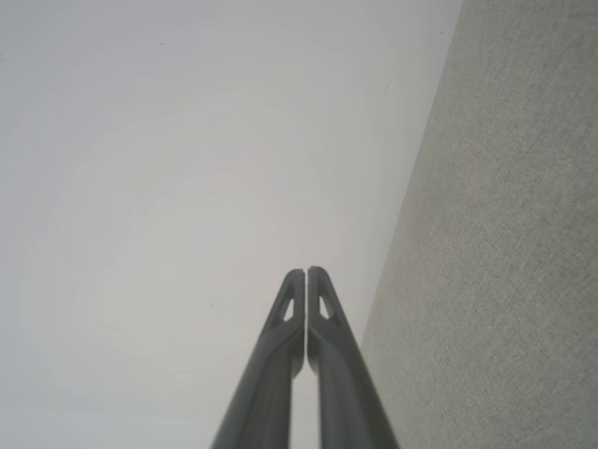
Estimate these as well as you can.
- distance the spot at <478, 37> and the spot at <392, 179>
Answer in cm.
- 29.8 cm
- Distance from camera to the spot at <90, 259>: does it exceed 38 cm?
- Yes
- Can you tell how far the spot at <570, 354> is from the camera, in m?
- 0.153 m
